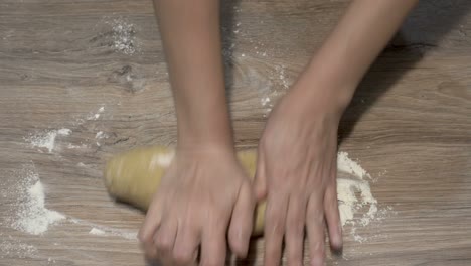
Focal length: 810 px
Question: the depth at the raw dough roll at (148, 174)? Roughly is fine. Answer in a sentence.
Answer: I'd estimate 758 mm.

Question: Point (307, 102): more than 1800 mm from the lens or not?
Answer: No

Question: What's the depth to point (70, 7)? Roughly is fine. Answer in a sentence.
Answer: I'd say 892 mm.

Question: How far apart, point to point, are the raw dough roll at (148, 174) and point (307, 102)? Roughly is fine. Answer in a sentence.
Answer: The distance is about 164 mm.

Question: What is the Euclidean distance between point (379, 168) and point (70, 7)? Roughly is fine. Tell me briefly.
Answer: About 376 mm.

